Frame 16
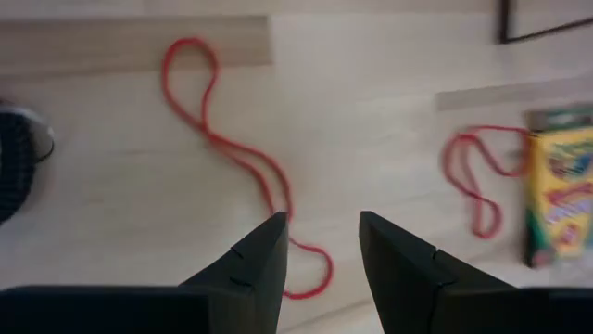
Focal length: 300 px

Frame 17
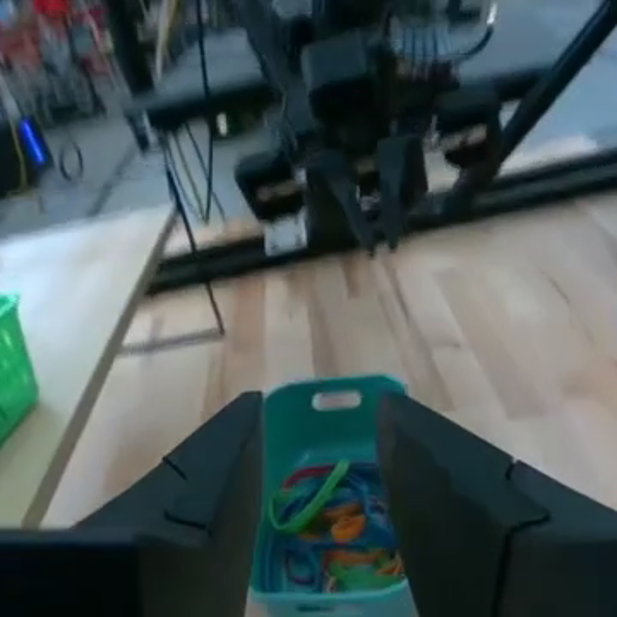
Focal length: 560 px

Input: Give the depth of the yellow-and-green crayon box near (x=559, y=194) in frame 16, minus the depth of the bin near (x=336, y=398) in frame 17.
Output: -19.3 centimetres.
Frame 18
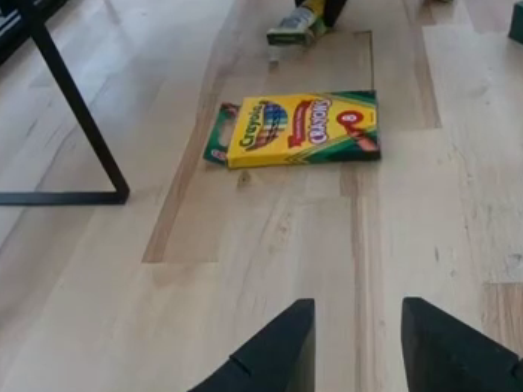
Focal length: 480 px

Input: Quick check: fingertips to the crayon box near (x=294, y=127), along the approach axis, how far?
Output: Approx. 22.9 centimetres.
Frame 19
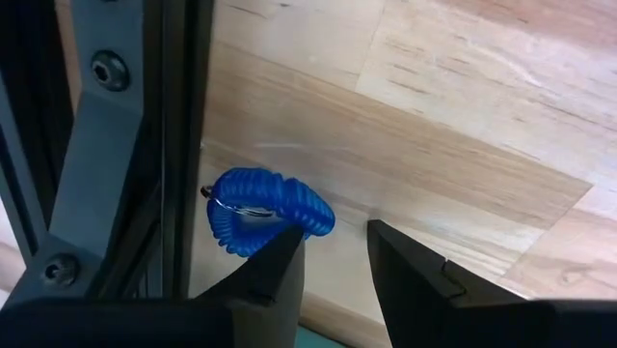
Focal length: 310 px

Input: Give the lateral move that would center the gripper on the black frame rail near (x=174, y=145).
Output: Left: 5.3 centimetres.
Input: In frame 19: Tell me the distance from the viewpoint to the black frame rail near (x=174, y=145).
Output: Approx. 9.7 centimetres.
